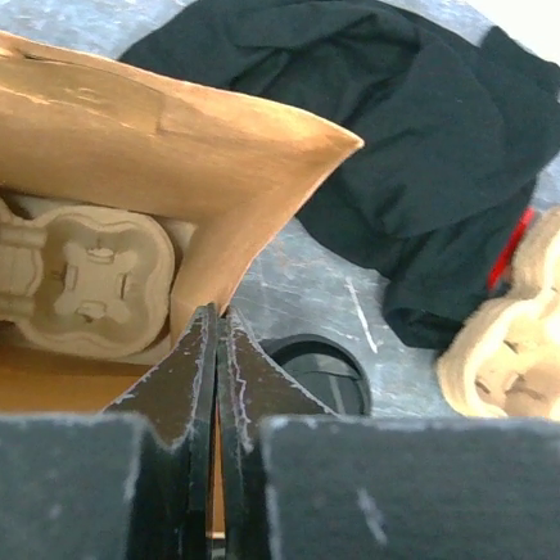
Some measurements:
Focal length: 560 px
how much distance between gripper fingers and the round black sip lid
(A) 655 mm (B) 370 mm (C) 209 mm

(C) 209 mm

